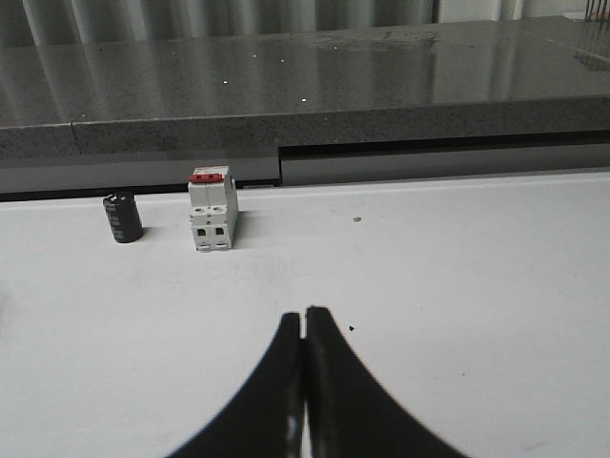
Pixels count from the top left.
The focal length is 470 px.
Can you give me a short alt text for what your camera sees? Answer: A dark gripper points toward a white surface holding a small black cylinder and a small white block with a red top.
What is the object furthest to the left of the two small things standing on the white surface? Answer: It is a small, dark, ridged cylinder.
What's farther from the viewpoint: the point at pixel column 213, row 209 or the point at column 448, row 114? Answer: The point at column 448, row 114.
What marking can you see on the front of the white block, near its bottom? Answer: There are two small dark spots side by side near the bottom of its front.
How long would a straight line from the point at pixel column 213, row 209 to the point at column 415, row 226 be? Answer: About 20.6 centimetres.
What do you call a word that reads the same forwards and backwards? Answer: A palindrome
